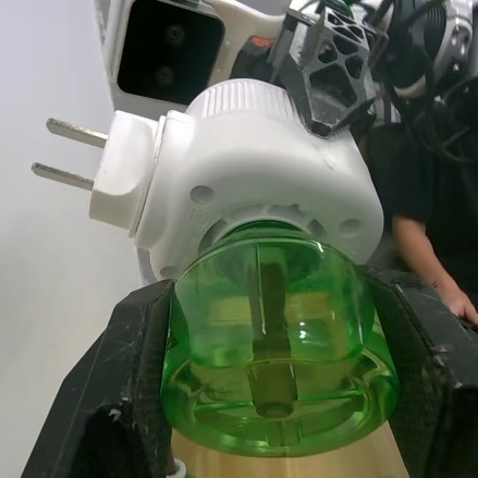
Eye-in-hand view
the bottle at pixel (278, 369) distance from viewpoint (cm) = 7.6
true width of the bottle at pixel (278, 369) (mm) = 41
